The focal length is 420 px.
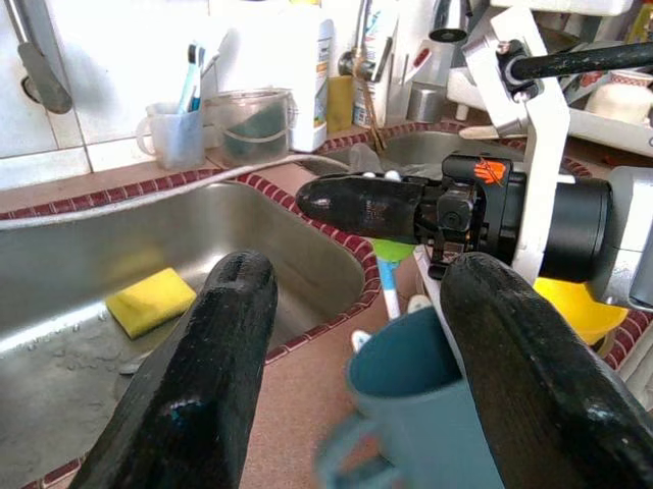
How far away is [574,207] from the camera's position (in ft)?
0.51

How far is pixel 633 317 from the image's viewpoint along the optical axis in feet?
1.16

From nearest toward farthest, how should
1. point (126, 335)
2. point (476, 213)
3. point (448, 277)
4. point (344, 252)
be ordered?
point (448, 277), point (476, 213), point (344, 252), point (126, 335)

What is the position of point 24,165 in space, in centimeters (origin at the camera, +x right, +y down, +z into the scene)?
(-36.4, -9.1, 48.5)

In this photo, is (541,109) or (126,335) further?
(126,335)

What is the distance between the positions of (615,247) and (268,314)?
134 millimetres

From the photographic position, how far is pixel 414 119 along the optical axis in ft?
2.77

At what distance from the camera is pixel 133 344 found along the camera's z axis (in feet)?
1.62

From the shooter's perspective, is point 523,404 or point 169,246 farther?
point 169,246

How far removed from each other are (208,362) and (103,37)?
55.6 cm

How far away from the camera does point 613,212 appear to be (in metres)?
0.15

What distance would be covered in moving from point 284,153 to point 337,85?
207 mm

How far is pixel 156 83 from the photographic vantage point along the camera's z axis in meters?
0.54

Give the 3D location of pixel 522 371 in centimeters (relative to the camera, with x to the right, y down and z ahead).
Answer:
(3.1, 2.1, 6.6)

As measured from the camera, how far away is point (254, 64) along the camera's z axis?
0.63m

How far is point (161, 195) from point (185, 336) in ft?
1.58

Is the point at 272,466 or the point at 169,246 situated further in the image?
the point at 169,246

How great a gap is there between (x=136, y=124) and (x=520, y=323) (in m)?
0.59

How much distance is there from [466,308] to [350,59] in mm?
716

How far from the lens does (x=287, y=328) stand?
52.2cm

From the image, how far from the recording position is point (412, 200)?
17.8 centimetres

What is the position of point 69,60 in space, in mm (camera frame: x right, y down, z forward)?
(-301, -210, 471)

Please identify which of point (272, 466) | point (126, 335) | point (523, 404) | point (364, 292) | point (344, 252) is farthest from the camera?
point (126, 335)
